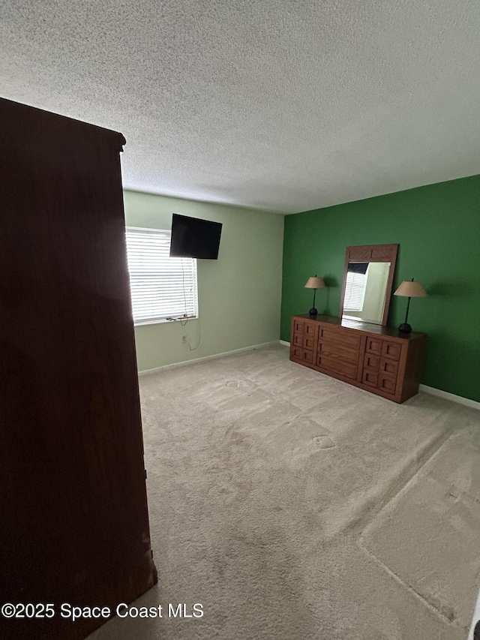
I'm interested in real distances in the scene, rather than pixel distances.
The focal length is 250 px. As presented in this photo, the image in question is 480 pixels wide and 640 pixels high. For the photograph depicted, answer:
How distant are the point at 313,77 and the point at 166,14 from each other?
71cm

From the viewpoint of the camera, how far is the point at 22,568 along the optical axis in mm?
825

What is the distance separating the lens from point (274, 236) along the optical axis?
14.8 feet

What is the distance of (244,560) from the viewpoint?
1.26 metres

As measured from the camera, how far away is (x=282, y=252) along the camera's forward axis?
4680mm

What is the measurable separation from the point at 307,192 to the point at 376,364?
229 cm

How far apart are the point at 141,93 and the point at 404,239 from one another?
3.13 m

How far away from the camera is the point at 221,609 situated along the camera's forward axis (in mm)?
1083

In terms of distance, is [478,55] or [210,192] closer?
[478,55]

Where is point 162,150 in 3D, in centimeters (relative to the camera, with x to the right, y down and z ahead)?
(-64, -141, 203)

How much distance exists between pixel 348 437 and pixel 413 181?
2809 mm

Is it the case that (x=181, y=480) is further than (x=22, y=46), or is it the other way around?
(x=181, y=480)

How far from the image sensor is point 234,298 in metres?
4.26

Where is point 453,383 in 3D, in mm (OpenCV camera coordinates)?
(2459, 735, 2826)

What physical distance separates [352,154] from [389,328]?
2146mm

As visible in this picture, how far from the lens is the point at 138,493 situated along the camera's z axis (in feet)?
3.49

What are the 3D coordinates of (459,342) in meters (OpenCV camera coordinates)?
(2.46, 0.25, 2.75)

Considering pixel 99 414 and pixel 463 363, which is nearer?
pixel 99 414

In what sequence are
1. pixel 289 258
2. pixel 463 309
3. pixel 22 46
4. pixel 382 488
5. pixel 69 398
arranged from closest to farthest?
pixel 69 398 → pixel 22 46 → pixel 382 488 → pixel 463 309 → pixel 289 258

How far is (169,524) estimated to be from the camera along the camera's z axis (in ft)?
4.74

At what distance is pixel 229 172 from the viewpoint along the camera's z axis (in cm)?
250

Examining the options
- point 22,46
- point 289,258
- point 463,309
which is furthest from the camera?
point 289,258

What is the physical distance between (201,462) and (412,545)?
1.37 meters
